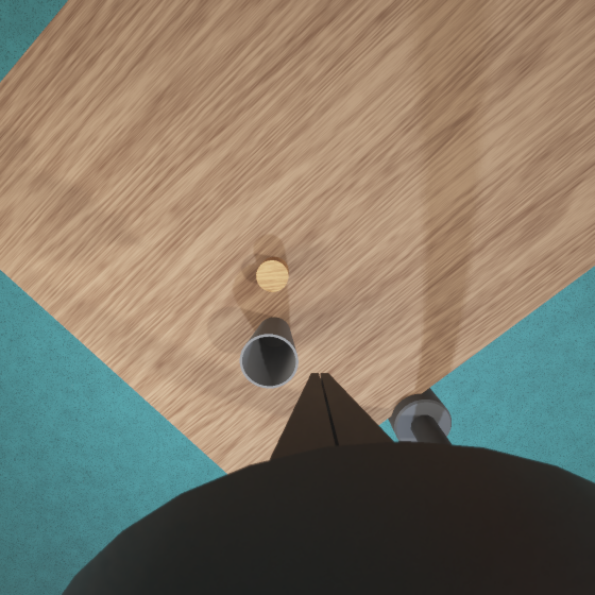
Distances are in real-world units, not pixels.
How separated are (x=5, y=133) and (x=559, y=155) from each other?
0.723 metres

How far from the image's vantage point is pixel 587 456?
129.2cm

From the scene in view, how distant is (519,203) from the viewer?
0.440 metres

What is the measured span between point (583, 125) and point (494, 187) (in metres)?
0.130

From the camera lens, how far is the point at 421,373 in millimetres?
498

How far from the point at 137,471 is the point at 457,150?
1.507 metres

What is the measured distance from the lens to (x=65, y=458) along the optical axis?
1.272m

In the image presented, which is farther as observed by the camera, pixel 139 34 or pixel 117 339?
pixel 117 339

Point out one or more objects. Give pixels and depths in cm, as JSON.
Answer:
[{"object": "cup", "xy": [270, 355], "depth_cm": 45.8}, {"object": "cylinder", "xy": [272, 274], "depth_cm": 41.7}]

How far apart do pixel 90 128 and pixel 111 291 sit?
0.216m

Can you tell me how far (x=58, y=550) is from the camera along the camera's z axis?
1.380 meters

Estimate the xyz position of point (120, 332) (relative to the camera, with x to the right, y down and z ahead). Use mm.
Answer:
(-263, 51, 478)

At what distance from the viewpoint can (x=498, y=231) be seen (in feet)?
1.470

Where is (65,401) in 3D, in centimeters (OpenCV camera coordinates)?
(-87.7, 39.1, 121.2)

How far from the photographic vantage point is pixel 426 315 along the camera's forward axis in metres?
0.476

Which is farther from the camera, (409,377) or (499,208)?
(409,377)

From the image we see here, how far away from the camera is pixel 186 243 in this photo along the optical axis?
0.448 m

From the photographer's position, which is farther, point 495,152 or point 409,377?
point 409,377
